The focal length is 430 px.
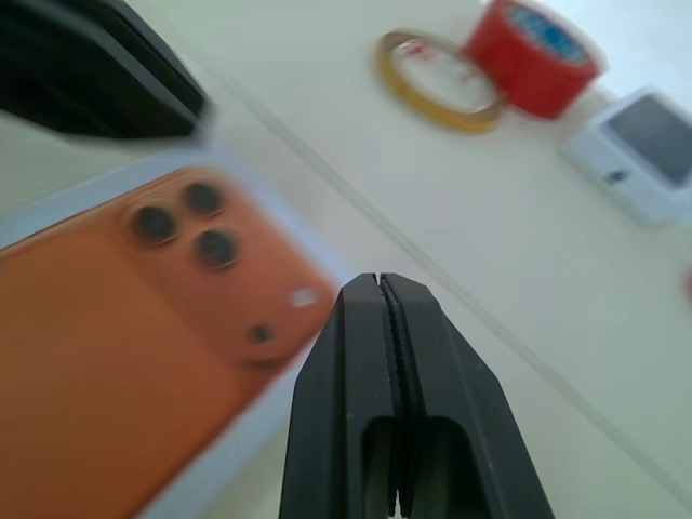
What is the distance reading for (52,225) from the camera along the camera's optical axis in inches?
5.55

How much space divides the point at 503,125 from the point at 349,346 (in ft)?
1.094

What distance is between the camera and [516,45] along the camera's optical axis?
352 mm

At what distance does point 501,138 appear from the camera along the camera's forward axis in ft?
1.093

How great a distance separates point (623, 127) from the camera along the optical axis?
35.8cm

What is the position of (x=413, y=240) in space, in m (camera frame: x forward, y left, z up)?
(0.231, -0.039, 0.010)

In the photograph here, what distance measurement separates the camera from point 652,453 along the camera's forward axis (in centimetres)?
19.9

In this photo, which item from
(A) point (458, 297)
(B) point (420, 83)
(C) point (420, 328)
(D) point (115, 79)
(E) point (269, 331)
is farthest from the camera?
(B) point (420, 83)

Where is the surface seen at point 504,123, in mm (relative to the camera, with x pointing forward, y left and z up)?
(350, -134, 111)

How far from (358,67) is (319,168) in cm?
12.4

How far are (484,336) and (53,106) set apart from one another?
0.191 m

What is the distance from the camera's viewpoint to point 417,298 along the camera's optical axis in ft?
0.259

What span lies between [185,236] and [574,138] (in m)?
0.318

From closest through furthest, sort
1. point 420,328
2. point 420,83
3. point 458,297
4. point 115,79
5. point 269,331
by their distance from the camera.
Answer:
point 420,328, point 115,79, point 269,331, point 458,297, point 420,83

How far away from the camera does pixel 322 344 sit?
7.1 centimetres

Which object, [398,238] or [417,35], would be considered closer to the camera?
[398,238]

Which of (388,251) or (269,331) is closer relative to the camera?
(269,331)

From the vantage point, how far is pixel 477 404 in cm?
6.1

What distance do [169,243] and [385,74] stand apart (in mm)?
240

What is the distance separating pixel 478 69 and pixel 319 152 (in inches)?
8.06

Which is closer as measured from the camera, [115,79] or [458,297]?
[115,79]

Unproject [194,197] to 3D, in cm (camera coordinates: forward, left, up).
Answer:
(16.2, 5.6, 2.3)

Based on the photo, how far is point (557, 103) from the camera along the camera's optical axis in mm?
374
